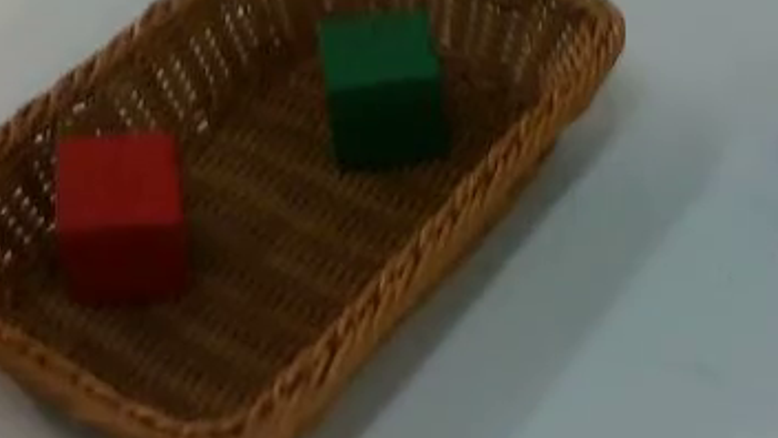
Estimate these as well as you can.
Does nudging the green cube seen at 381,60 on its left side, as the camera sees it, move it closer or farther, relative to the red cube seen at 120,231?
Answer:
farther
If the red cube seen at 120,231 tows the green cube seen at 381,60 behind it, which way is the pair heading in the image, left or right?
Answer:
left
Suppose a life-size photo of the basket seen at 312,257 is scaled to the real-world size of the red cube seen at 120,231. Does it get reduced?
Answer:
yes
Which item needs only a narrow doorway for the arm to carry it through, the green cube seen at 381,60 or the basket seen at 312,257?
Answer:
the green cube
